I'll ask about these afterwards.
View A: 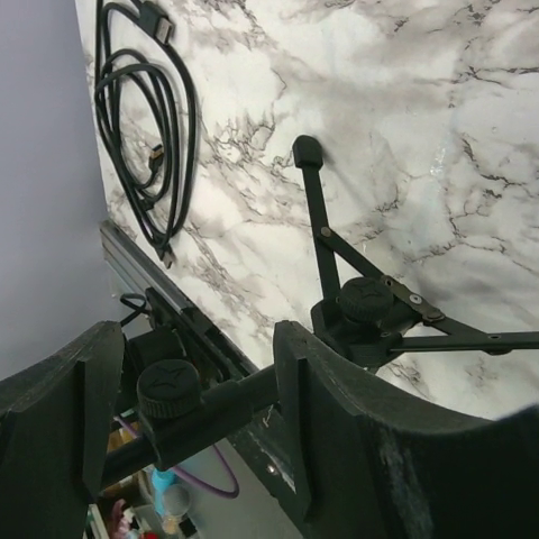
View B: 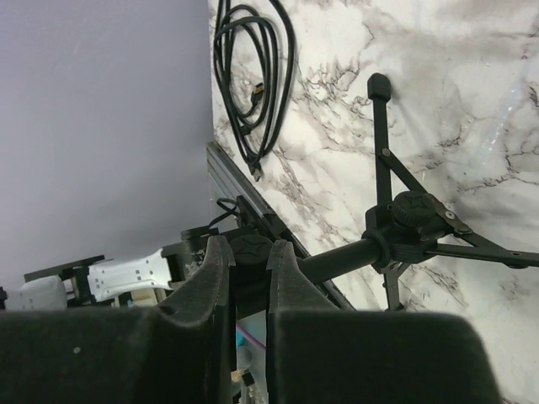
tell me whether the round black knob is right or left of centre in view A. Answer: Left
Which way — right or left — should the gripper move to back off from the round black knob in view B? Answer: Left
